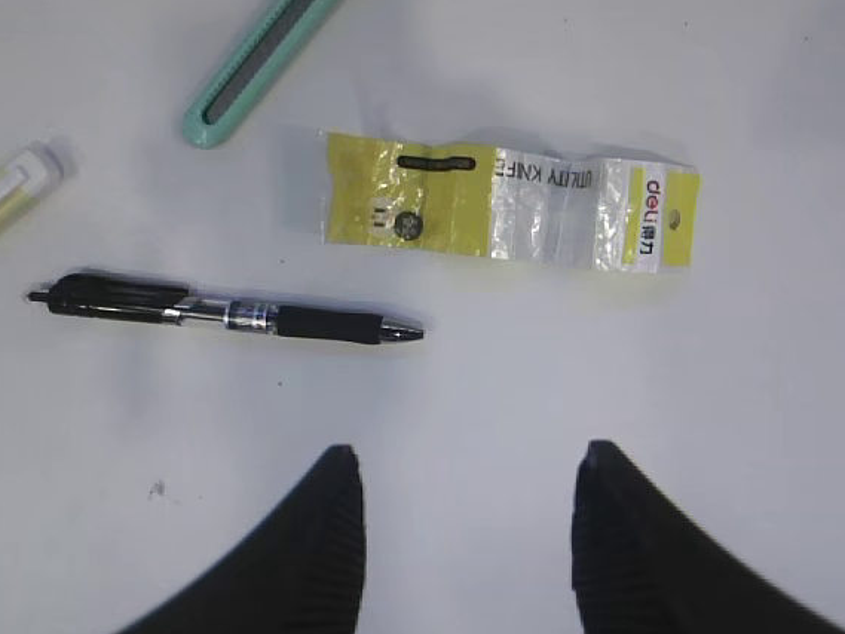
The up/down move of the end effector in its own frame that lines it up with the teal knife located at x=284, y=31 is 0.056 m up.
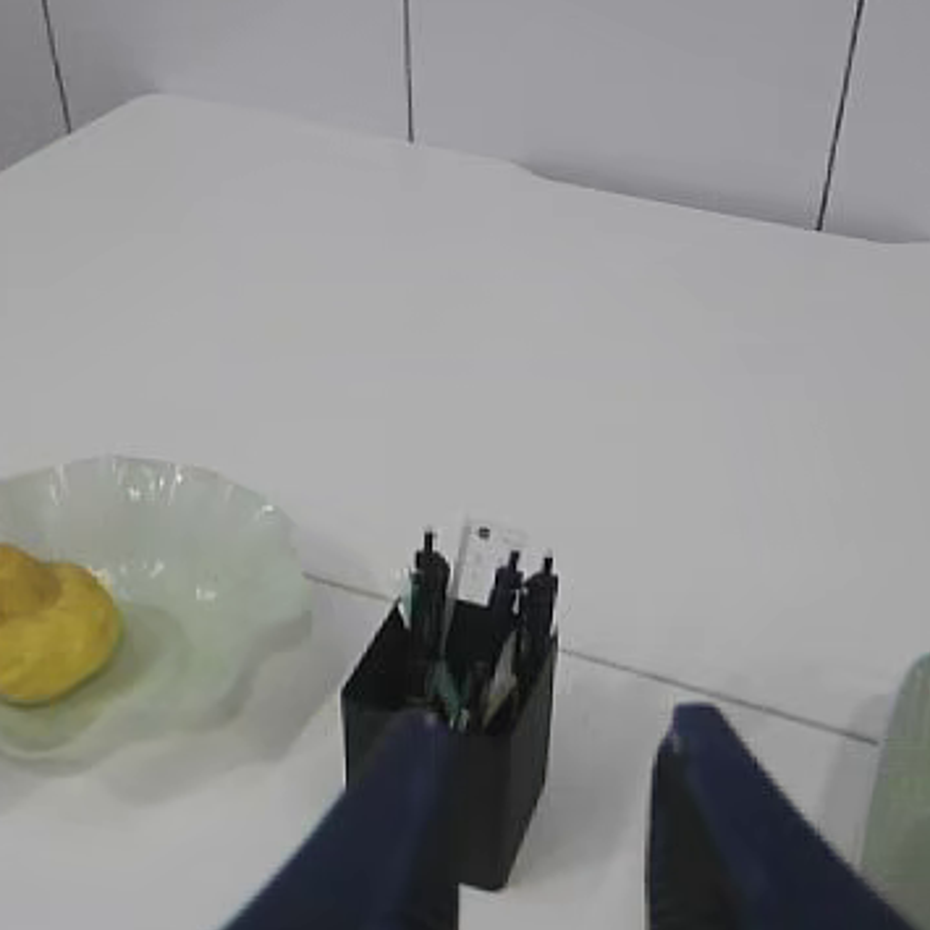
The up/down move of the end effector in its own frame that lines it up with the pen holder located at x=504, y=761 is 0.250 m down.
